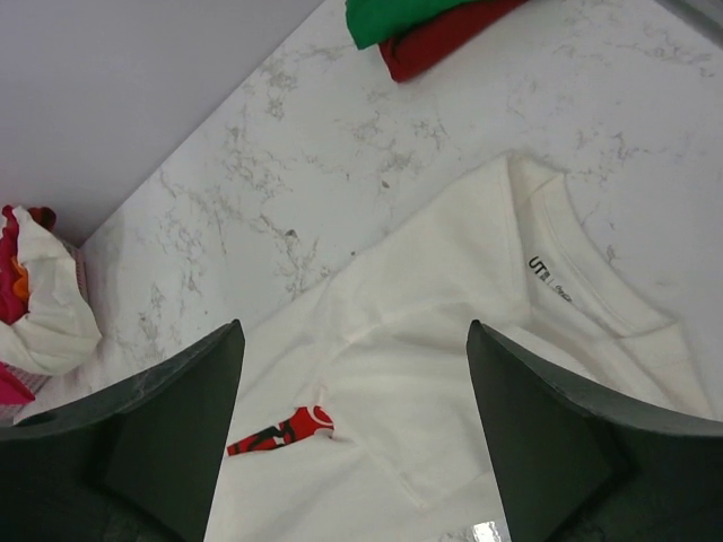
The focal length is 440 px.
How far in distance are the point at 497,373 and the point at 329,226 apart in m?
0.40

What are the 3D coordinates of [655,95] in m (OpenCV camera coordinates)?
(0.233, -0.139, 0.343)

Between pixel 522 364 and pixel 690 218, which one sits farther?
pixel 690 218

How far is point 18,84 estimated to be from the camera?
0.59 meters

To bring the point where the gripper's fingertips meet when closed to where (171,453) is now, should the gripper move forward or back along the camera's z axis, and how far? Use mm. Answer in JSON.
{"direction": "back", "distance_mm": 57}

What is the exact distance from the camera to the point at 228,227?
0.60 meters

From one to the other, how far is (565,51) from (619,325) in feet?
0.83

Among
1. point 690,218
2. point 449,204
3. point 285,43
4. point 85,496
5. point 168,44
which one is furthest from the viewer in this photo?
point 285,43

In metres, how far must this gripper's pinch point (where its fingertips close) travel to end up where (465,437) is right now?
0.25

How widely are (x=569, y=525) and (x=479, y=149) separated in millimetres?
384

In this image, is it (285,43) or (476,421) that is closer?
(476,421)

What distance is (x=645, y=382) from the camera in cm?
29.6

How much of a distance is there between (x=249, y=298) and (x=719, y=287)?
1.471 feet

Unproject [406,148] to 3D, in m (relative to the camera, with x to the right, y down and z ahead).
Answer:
(0.049, -0.131, 0.468)

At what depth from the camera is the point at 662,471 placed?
0.175ft

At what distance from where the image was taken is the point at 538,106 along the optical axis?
1.301 feet

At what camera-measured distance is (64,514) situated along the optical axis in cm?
6.2

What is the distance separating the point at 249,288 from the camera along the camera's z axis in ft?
1.78

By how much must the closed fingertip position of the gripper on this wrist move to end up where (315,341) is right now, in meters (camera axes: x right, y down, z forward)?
(-0.043, 0.051, 0.310)

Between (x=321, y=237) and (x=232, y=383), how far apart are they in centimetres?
37.1

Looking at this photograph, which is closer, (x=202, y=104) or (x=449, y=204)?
(x=449, y=204)

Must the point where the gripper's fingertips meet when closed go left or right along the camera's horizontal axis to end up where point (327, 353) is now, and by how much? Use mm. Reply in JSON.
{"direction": "left", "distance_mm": 31}

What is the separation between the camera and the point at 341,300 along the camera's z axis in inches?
17.70

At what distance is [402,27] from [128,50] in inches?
15.60

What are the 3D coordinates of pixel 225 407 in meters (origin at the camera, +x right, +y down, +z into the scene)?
(-0.039, 0.039, 0.128)

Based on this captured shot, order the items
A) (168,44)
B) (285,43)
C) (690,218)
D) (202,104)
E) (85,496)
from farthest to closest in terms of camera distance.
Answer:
(202,104) > (285,43) > (168,44) > (690,218) > (85,496)

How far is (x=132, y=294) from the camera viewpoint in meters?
0.69
